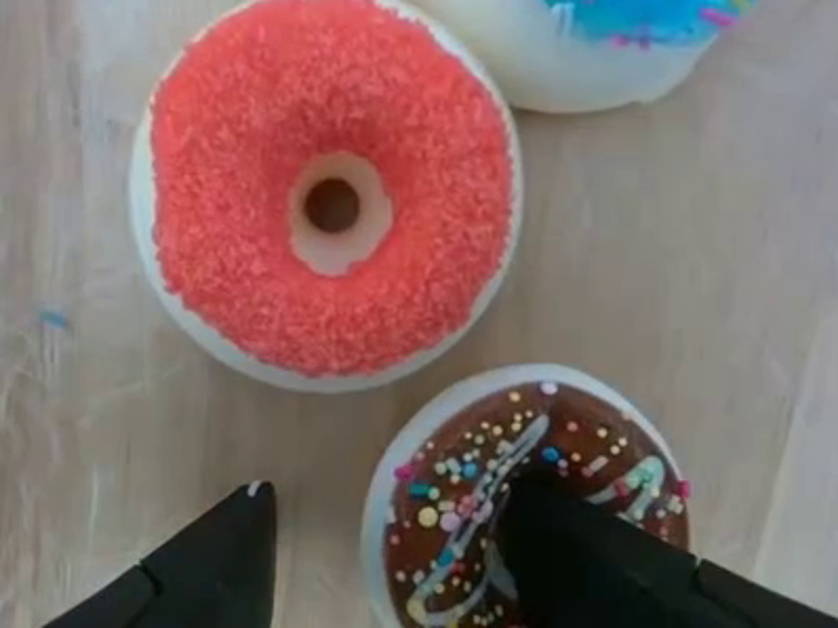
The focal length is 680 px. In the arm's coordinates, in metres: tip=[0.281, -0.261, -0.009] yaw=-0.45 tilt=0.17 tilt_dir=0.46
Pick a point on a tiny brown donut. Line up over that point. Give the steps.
Tiny brown donut: at (453, 536)
Going straight down, the gripper lands at: (386, 496)
Error right in the image ≈ 0.005 m
Error up in the image ≈ 0.002 m
Image right, in the arm's axes = (cos(yaw), sin(yaw)) = (cos(-0.45), sin(-0.45)) = (0.900, -0.435)
Image up, in the arm's axes = (-sin(yaw), cos(yaw)) = (0.435, 0.900)
Move = error right × image right + error up × image up = 0.005 × (0.900, -0.435) + 0.002 × (0.435, 0.900) = (0.005, 0.000) m
Target = tip + move = (0.281, -0.261) + (0.005, 0.000) = (0.286, -0.261) m
Length of the move = √(0.005² + 0.000²) = 0.005 m
Already lined up (within 0.02 m)? 0.005 < 0.02, so yes
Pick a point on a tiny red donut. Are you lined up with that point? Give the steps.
Tiny red donut: at (329, 186)
Going straight down, the gripper lands at: (386, 496)
Error right in the image ≈ -0.011 m
Error up in the image ≈ 0.047 m
Image right, in the arm's axes = (cos(yaw), sin(yaw)) = (cos(-0.45), sin(-0.45)) = (0.900, -0.435)
Image up, in the arm's axes = (-sin(yaw), cos(yaw)) = (0.435, 0.900)
Move = error right × image right + error up × image up = -0.011 × (0.900, -0.435) + 0.047 × (0.435, 0.900) = (0.011, 0.047) m
Target = tip + move = (0.281, -0.261) + (0.011, 0.047) = (0.292, -0.214) m
Length of the move = √(0.011² + 0.047²) = 0.048 m
Lined up (within 0.02 m)? 0.048 ≥ 0.02, so no
